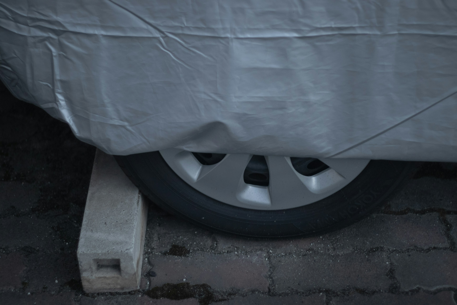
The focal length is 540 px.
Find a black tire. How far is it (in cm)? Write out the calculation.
Location: (264, 220)
Endpoints: (138, 188), (380, 204)
Apparent size = √((380 − 138)² + (204 − 188)²) = 243 px
Physical size ≈ 40.7 cm
Depth = focal length × physical size ÷ apparent size = 540 × 40.7 ÷ 243 = 90.4 cm
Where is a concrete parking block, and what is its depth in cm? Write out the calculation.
Location: (112, 229)
Endpoints: (110, 290), (112, 157)
Apparent size = √((112 − 110)² + (290 − 157)²) = 133 px
Physical size ≈ 21.7 cm
Depth = focal length × physical size ÷ apparent size = 540 × 21.7 ÷ 133 = 88.1 cm
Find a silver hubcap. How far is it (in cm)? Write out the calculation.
Location: (258, 195)
Endpoints: (174, 172), (348, 183)
Apparent size = √((348 − 174)² + (183 − 172)²) = 174 px
Physical size ≈ 28.5 cm
Depth = focal length × physical size ÷ apparent size = 540 × 28.5 ÷ 174 = 88.4 cm
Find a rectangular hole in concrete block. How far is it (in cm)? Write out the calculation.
Location: (107, 267)
Endpoints: (95, 267), (120, 267)
Apparent size = 120 − 95 = 25 px
Physical size ≈ 4.1 cm
Depth = focal length × physical size ÷ apparent size = 540 × 4.1 ÷ 25 = 88.6 cm
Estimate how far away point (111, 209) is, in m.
0.893
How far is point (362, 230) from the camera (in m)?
0.993
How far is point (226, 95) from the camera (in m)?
0.749
